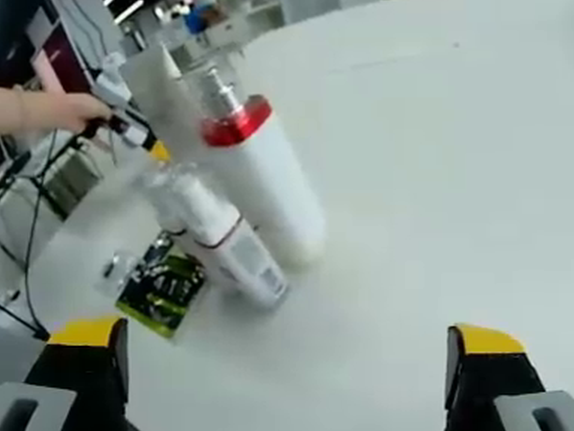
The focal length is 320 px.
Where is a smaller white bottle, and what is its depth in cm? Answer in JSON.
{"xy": [232, 249], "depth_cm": 17.7}
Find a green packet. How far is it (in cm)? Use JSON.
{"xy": [165, 282], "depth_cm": 28.3}
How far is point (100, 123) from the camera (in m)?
0.440
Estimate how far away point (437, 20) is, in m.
0.553
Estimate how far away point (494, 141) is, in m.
0.243
